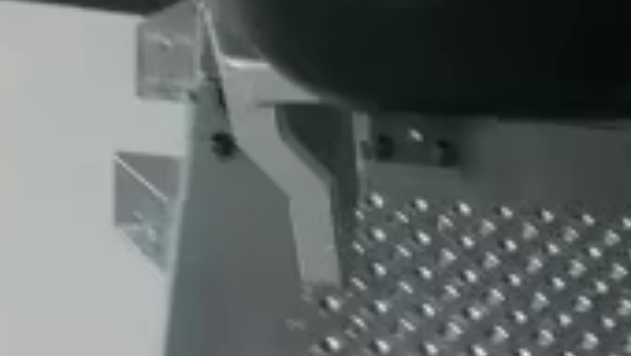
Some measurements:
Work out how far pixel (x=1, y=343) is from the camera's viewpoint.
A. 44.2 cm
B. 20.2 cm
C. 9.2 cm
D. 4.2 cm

A

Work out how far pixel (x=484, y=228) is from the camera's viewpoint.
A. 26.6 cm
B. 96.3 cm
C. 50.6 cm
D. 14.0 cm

C

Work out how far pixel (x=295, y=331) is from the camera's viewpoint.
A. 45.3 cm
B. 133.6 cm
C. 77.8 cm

A

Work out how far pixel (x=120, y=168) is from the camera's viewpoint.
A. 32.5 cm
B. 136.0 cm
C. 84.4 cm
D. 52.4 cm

D

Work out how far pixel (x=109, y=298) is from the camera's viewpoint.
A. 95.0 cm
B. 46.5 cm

B

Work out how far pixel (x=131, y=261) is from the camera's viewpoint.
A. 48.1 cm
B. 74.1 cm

A

